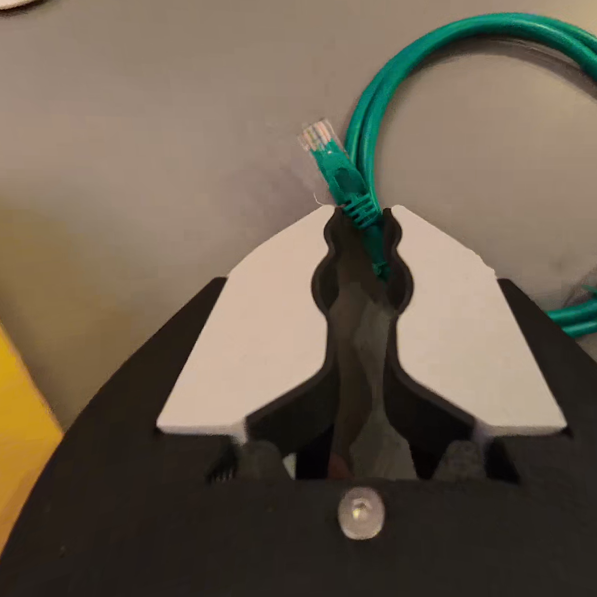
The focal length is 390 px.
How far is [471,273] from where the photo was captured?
3.50 inches

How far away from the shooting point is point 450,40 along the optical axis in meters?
0.13

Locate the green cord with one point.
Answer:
(522,99)

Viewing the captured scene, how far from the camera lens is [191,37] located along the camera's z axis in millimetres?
143

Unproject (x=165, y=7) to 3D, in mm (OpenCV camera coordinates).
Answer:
(-49, -110, 143)

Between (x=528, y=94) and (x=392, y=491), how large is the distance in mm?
153

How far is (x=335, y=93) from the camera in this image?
0.14 metres

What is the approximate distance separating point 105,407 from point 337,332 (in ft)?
0.30

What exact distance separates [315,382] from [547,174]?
0.431 feet

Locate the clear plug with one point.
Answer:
[316,136]

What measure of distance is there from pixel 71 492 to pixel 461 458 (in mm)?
55

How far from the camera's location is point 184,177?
15.1 centimetres

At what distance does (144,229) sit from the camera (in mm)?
156

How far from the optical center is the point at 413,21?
133 millimetres

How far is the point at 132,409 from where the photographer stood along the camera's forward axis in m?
0.07

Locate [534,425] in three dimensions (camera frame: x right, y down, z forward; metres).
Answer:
(0.038, 0.020, 0.061)

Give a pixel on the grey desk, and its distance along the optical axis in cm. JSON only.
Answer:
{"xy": [201, 89], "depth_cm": 14.6}
